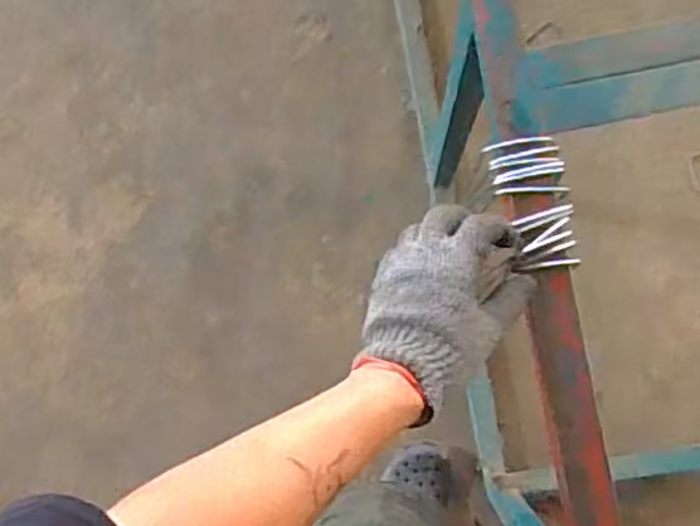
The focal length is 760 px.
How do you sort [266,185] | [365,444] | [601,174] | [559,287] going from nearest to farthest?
[365,444], [559,287], [601,174], [266,185]

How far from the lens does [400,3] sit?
1407mm

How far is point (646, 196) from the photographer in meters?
1.265

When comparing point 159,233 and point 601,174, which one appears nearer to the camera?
point 601,174

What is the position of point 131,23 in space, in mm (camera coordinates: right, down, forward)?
(-417, -457, 1424)

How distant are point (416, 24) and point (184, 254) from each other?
1.990ft

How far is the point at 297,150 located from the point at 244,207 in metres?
0.145

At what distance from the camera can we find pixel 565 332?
1.909 feet

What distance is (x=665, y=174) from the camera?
4.121 feet

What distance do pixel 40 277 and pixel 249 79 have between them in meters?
0.548

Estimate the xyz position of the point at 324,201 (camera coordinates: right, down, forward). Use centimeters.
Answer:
(-4.7, -11.1, 137.2)

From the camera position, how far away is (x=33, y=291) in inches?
56.38

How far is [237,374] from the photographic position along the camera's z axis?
4.563 ft

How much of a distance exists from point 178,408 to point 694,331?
2.998ft

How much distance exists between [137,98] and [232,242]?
0.330 metres

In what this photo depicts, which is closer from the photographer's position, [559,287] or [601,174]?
[559,287]

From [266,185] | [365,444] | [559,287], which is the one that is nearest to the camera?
[365,444]

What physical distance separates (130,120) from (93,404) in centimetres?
53.7

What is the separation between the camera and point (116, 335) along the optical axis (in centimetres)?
141.4

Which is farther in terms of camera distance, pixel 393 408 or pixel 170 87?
pixel 170 87

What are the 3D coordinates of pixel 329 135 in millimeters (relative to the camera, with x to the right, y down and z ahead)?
(-38, -230, 1356)

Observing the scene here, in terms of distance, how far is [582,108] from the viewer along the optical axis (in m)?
0.606

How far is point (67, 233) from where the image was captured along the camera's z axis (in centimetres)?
143.2
